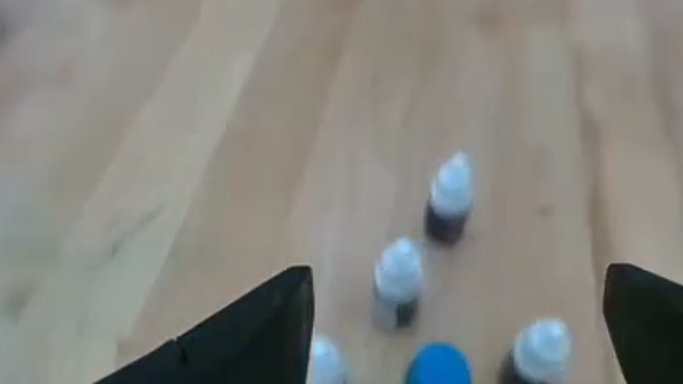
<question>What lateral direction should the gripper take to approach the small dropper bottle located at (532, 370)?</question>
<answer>Right.</answer>
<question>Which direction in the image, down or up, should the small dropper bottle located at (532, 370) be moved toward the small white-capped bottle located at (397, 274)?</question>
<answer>Up.</answer>
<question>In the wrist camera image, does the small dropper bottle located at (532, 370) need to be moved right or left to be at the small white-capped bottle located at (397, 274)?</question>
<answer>Left.</answer>
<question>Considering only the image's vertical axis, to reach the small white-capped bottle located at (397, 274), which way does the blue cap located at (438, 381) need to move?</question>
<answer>Up.</answer>
